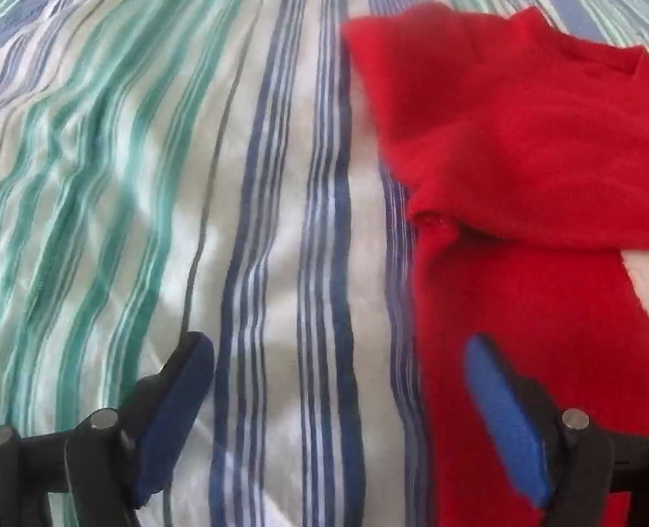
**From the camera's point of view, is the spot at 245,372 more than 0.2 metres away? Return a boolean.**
False

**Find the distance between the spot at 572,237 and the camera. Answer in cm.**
Approx. 15.2 centimetres

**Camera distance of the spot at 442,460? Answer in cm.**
Approx. 11.4 centimetres

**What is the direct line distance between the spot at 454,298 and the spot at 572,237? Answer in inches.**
Approx. 2.7 inches

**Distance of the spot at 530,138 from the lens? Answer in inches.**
Approx. 7.1 inches

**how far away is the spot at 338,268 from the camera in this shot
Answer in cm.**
Approx. 14.1 centimetres

